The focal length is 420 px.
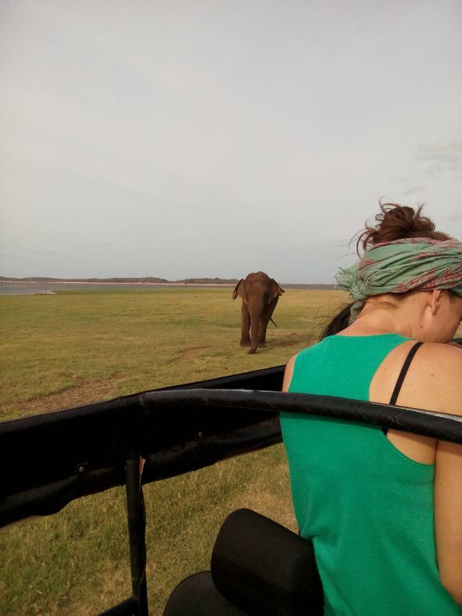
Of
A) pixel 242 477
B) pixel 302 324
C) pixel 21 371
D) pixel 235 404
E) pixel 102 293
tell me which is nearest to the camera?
pixel 235 404

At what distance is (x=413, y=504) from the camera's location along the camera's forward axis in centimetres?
77

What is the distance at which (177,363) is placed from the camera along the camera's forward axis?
353 inches

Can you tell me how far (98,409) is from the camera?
104 cm

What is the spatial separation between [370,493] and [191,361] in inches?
321

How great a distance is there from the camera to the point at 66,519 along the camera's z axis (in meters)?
2.19

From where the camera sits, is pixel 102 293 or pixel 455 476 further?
pixel 102 293

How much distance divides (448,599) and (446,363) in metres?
0.45

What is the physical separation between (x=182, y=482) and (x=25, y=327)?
10.9m

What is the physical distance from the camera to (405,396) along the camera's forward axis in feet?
2.42

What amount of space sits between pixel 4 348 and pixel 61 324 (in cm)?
440

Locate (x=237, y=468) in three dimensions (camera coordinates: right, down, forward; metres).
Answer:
(0.05, 1.14, 3.02)

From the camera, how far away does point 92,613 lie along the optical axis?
1627 millimetres

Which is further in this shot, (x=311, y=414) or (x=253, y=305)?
(x=253, y=305)

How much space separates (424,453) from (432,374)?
138 mm

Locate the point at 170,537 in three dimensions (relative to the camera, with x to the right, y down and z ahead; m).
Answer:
(-0.31, 1.17, 2.17)

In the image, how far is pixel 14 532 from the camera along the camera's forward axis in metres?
2.09

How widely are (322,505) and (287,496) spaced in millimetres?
2066

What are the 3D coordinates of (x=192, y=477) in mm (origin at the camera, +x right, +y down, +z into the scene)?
(-255, 1126, 2820)

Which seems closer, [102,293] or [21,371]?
[21,371]

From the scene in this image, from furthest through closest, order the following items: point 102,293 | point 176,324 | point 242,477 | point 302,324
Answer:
point 102,293, point 302,324, point 176,324, point 242,477

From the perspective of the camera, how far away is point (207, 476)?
283 cm

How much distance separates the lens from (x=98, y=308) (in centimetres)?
1912
